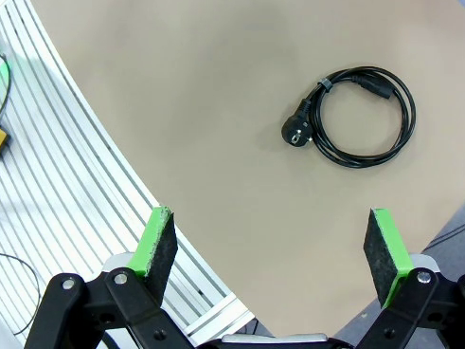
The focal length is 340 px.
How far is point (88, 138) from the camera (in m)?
0.631
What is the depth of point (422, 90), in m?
0.481
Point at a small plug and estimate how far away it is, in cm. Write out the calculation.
Position in the image: (297, 131)
Opposite edges: (285, 122), (309, 122)
Size in pixels = 309 - 285 = 24 px
Real size: about 3.0 cm
Distance from the camera = focal length * real size / size in pixels = 340 * 3.0 / 24 = 42.5 cm
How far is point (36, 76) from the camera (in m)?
0.673
